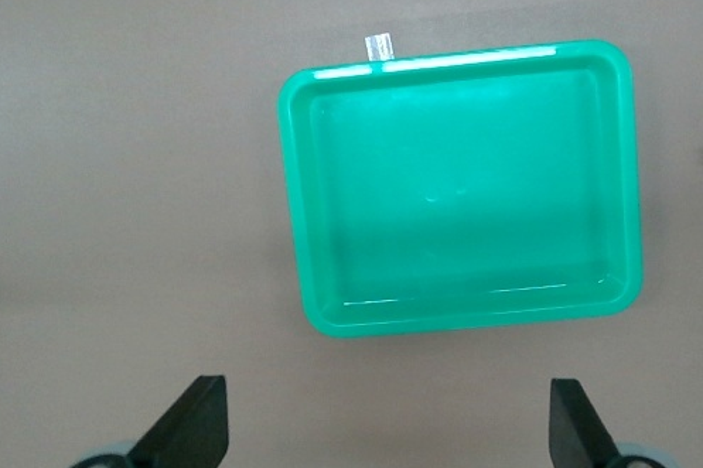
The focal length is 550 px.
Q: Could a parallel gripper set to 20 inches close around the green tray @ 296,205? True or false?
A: True
